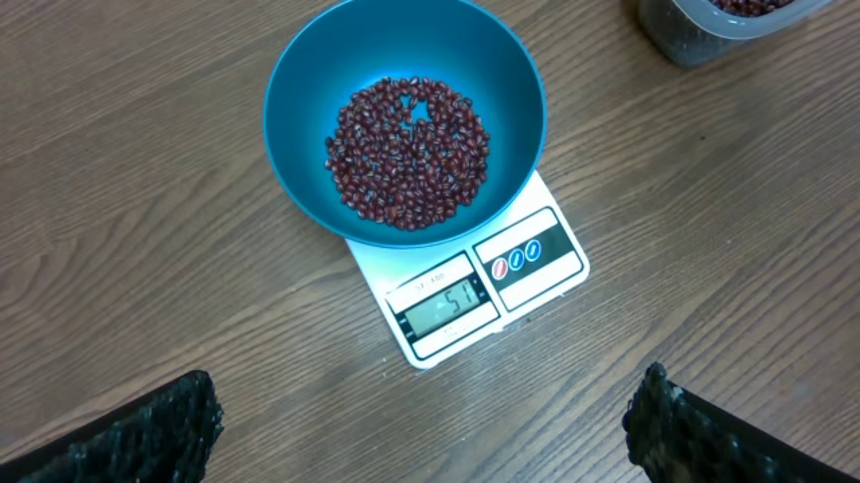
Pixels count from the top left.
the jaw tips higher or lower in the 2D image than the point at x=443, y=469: higher
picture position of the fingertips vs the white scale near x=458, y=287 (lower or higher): lower
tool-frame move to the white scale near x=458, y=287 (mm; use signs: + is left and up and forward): (-20, -97, 201)
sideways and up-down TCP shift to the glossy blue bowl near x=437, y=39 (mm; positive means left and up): (-4, 66)
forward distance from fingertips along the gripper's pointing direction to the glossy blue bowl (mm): 266
